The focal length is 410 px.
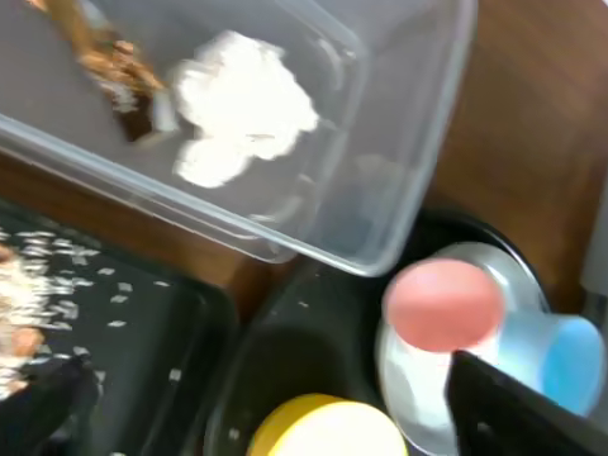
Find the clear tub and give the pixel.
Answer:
[402, 190]

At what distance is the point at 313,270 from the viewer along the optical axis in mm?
318

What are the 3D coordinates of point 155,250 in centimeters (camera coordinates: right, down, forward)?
(-9.9, 1.5, 26.6)

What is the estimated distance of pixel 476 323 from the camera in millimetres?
305

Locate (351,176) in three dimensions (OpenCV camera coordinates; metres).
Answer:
(0.032, -0.035, 0.285)

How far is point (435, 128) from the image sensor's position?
0.238m

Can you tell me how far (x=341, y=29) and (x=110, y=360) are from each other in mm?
289

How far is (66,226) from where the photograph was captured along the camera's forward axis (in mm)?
239

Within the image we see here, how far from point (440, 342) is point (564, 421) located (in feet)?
0.843

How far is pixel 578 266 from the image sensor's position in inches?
18.75

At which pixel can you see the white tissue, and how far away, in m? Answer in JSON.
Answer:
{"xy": [243, 103], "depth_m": 0.246}

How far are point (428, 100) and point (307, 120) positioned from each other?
7.9 centimetres

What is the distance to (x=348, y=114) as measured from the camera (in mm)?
321

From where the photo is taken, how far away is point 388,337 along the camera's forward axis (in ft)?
1.105

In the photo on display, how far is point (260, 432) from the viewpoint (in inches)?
11.23

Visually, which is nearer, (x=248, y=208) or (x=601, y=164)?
(x=248, y=208)

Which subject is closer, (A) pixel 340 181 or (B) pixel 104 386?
(B) pixel 104 386

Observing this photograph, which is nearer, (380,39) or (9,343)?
(9,343)

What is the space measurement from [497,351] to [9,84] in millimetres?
387
